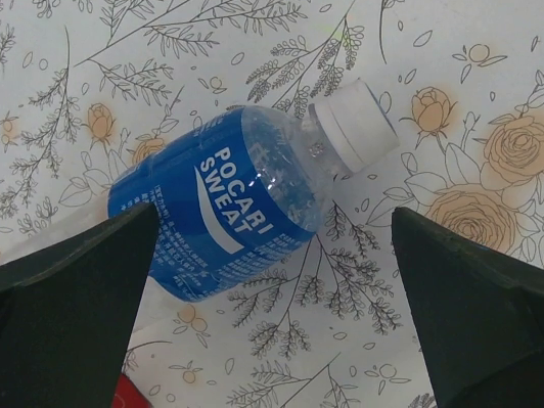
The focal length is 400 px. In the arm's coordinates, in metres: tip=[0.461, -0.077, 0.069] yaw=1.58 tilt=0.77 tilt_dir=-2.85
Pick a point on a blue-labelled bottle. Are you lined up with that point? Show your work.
Blue-labelled bottle: pixel (215, 214)
Going straight down, the gripper lands at: (273, 214)
Error right in the image: about -0.019 m
Error up in the image: about 0.001 m
Image right, in the arm's axes = (cos(yaw), sin(yaw)) = (cos(1.58), sin(1.58)) = (-0.009, 1.000)
Image up, in the arm's axes = (-sin(yaw), cos(yaw)) = (-1.000, -0.009)
Move = error right * image right + error up * image up = -0.019 * (-0.009, 1.000) + 0.001 * (-1.000, -0.009) = (-0.001, -0.019) m
Target = tip + move = (0.461, -0.077) + (-0.001, -0.019) = (0.460, -0.096) m
Distance to move = sqrt((-0.001)^2 + (-0.019)^2) = 0.019 m
Lined up (within 0.02 m)? 0.019 < 0.02, so yes
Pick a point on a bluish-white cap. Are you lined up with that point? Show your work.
Bluish-white cap: pixel (352, 122)
Going straight down, the gripper lands at: (273, 214)
Error right in the image: about 0.027 m
Error up in the image: about 0.034 m
Image right, in the arm's axes = (cos(yaw), sin(yaw)) = (cos(1.58), sin(1.58)) = (-0.009, 1.000)
Image up, in the arm's axes = (-sin(yaw), cos(yaw)) = (-1.000, -0.009)
Move = error right * image right + error up * image up = 0.027 * (-0.009, 1.000) + 0.034 * (-1.000, -0.009) = (-0.034, 0.027) m
Target = tip + move = (0.461, -0.077) + (-0.034, 0.027) = (0.427, -0.050) m
Distance to move = sqrt((-0.034)^2 + 0.027^2) = 0.043 m
Lined up (within 0.02 m)? 0.043 >= 0.02, so no
